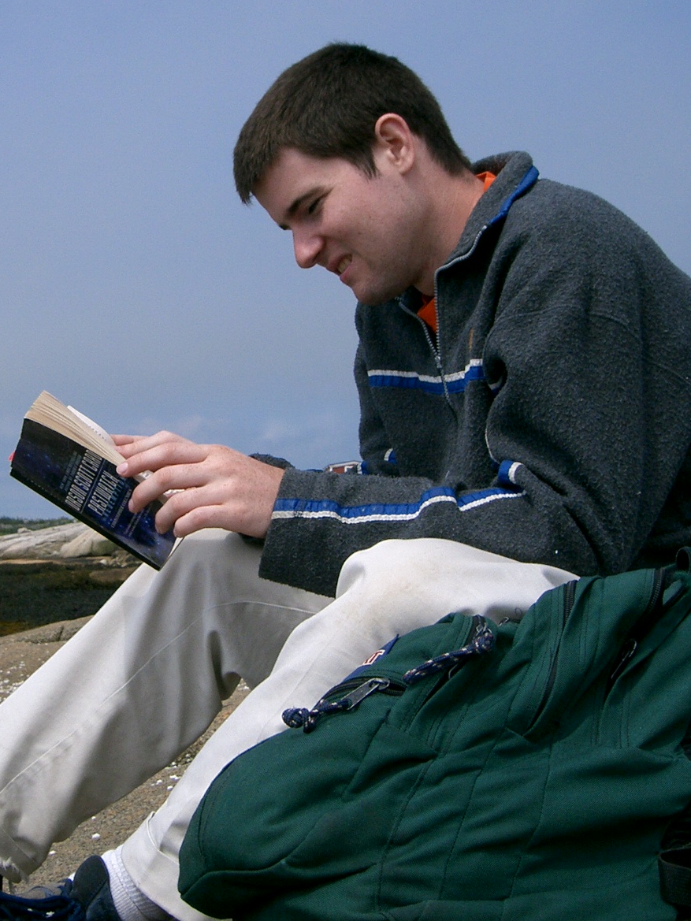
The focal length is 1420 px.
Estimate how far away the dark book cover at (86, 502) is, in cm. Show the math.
Endpoints: (18, 441), (173, 542)
Actual size: about 17.5 cm
Size in pixels = sqrt((173 - 18)^2 + (542 - 441)^2) = 185 px
Depth = focal length * actual size / size in pixels = 1420 * 17.5 / 185 = 134.3 cm
